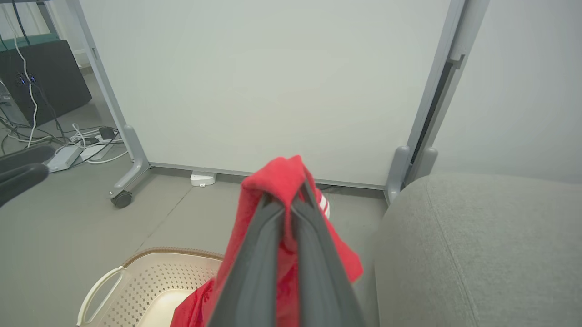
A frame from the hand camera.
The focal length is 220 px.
[request] Less than 40 inches from the camera: is that where the surface at <390, 85> is?
[reply] yes
[request] Less than 11 inches from the camera: is that where the surface at <99, 41> is?
[reply] no
[request] Less than 12 inches from the camera: is that where the surface at <316, 118> is?
[reply] no
[request] Less than 9.1 inches from the camera: is that where the surface at <388, 297> is?
[reply] no
[request] Less than 100 inches from the camera: is that where the surface at <112, 135> is?
[reply] yes
